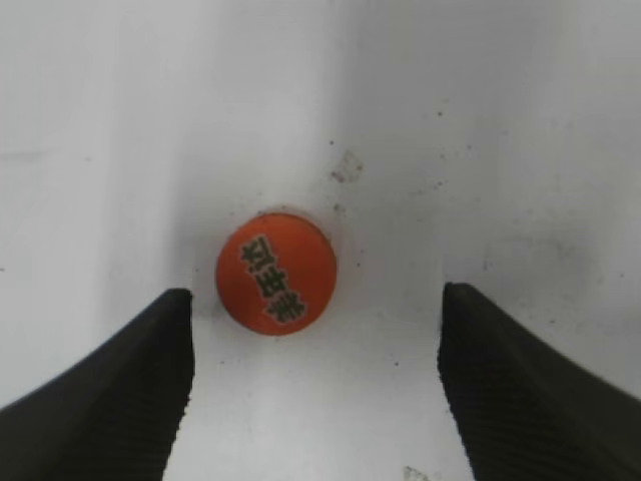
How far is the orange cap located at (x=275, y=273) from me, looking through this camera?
11.2 centimeters.
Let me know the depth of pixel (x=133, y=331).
9.5 centimeters.
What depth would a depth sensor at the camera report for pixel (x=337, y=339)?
12.6 centimeters.
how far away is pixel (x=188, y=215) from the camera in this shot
12.6 centimeters.
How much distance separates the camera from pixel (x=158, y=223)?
12.7 centimeters.
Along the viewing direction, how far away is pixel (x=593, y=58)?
11.2 centimeters.
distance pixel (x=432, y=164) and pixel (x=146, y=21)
7.8 centimeters.
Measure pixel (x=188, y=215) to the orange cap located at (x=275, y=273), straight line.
3.0 centimeters.
